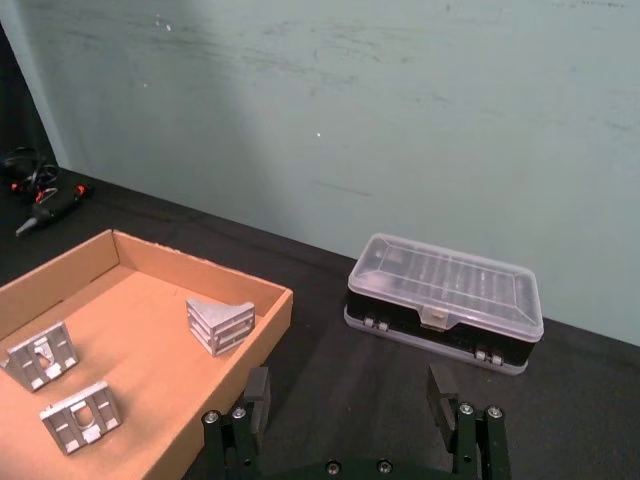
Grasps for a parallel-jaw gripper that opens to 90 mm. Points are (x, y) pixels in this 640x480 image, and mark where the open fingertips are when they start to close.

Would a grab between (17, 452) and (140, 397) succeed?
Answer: Yes

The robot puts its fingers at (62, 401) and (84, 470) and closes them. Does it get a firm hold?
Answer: Yes

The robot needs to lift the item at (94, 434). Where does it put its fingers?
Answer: [[5, 446], [156, 413]]

